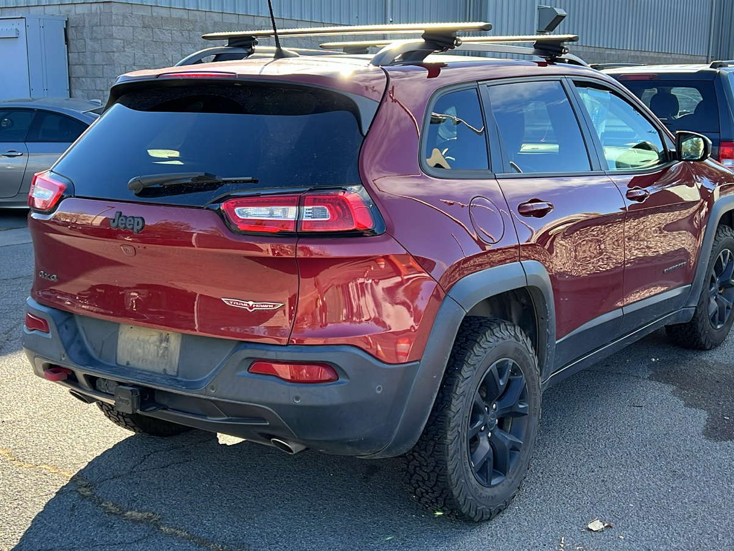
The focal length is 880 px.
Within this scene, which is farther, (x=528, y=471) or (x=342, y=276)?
(x=528, y=471)

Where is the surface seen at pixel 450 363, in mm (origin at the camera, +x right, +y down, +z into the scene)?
(305, 321, 3201)

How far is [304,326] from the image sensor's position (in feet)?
9.35

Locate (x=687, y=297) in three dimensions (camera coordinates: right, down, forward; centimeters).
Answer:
(187, 13, 509)

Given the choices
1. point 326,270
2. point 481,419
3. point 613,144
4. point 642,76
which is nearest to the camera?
point 326,270

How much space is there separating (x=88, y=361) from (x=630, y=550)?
2101 mm

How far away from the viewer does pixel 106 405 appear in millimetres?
3825

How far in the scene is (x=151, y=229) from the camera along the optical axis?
9.93 feet

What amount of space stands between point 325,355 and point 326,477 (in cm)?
112

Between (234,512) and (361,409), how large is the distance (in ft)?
2.93

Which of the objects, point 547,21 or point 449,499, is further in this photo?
point 547,21

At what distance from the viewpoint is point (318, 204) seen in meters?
2.83

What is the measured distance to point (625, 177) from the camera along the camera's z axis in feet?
14.1

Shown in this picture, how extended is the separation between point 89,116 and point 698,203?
7.67m

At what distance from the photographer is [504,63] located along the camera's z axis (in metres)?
3.83

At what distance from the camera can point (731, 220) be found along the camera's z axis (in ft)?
19.0

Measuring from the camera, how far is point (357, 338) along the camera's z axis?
9.40 feet

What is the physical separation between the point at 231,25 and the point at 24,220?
25.9ft

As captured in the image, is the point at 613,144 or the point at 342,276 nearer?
the point at 342,276

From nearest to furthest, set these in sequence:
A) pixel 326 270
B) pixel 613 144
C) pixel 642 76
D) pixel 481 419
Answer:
pixel 326 270, pixel 481 419, pixel 613 144, pixel 642 76

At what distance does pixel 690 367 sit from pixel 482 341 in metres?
2.64

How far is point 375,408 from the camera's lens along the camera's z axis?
2918 mm

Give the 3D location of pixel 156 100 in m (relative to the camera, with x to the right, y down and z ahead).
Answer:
(-0.81, -0.68, 3.41)
